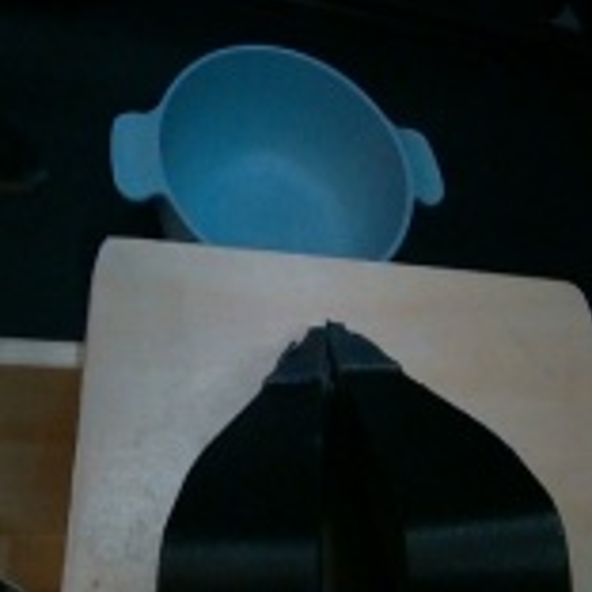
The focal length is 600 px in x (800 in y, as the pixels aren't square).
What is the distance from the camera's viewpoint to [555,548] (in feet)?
0.235

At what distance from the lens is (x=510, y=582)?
0.233 ft

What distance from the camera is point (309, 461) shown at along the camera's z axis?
3.46 inches

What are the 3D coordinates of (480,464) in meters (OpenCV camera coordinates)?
(0.026, 0.018, 0.083)

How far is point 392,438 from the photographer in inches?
3.63

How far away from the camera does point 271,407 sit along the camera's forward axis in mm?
103

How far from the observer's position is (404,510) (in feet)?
0.253

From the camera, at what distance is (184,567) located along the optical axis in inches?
2.82

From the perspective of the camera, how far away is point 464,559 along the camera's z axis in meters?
0.071

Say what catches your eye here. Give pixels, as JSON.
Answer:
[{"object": "wooden box", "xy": [206, 339]}, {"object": "blue-grey bowl", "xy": [275, 149]}]
